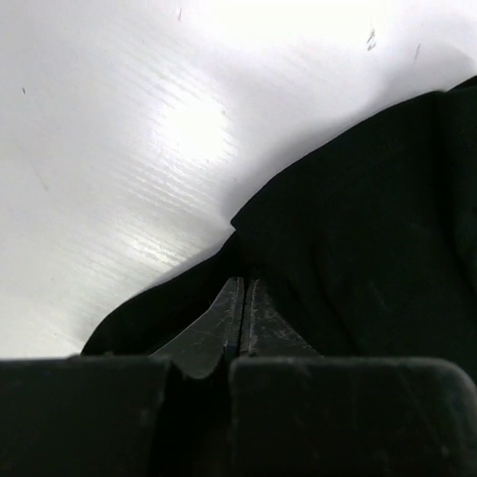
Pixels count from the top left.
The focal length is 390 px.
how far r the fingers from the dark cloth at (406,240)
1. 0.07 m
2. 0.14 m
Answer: 1. 0.07 m
